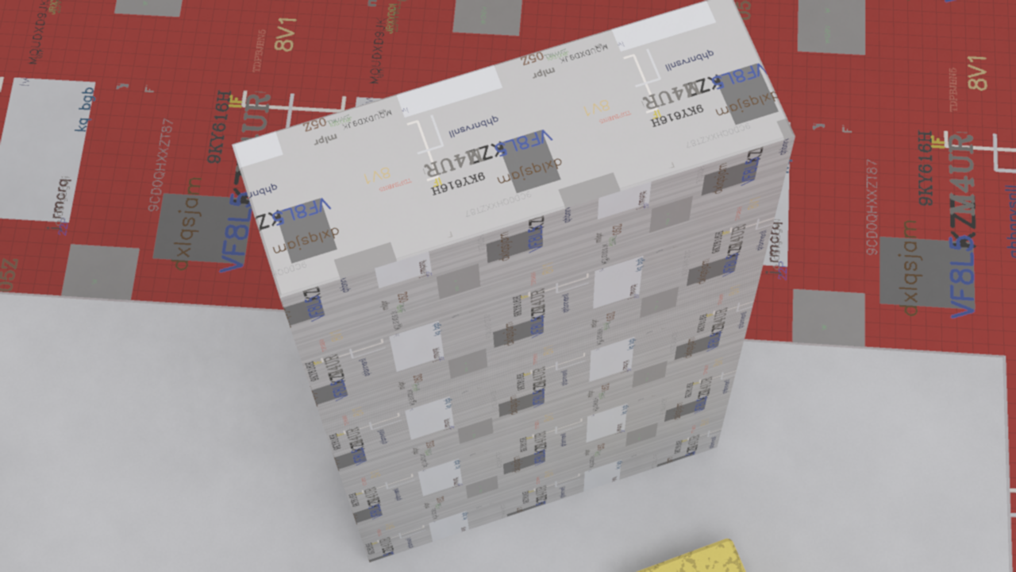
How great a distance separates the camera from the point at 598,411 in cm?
80.4

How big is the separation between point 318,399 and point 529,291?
3.56 inches

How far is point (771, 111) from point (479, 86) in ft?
0.320

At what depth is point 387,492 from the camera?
80.7cm

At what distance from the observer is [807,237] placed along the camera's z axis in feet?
6.127

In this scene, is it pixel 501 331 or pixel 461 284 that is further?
pixel 501 331

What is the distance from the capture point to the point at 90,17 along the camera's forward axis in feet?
6.526

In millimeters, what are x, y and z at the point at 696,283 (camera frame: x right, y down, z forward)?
(71, -1, 708)

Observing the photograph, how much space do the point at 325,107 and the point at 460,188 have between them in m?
1.346

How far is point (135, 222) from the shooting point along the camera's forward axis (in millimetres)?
1890

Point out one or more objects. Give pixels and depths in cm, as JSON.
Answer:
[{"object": "box", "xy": [526, 268], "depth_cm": 64.3}]

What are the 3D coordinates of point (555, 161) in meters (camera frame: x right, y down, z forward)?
(0.016, -0.041, 0.616)

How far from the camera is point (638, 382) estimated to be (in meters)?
0.788

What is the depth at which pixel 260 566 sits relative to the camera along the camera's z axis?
0.893 m

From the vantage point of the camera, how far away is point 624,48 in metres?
0.633

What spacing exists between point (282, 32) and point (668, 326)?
51.34 inches

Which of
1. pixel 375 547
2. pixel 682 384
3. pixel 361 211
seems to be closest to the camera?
pixel 361 211

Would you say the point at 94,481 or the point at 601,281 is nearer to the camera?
the point at 601,281
